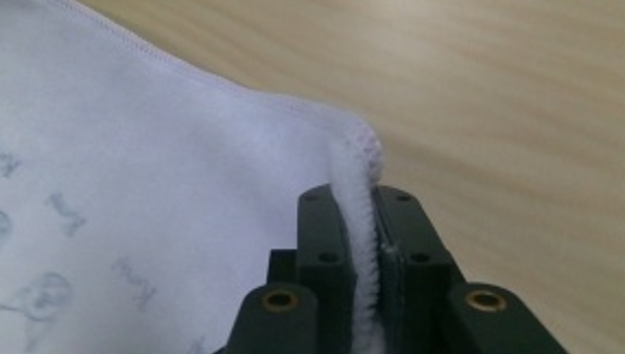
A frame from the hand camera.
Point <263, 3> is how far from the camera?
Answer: 266 mm
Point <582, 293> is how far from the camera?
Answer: 139 mm
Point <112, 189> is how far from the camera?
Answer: 179 mm
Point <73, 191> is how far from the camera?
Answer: 183 mm
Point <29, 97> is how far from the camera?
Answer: 210 mm
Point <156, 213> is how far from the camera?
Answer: 168 mm
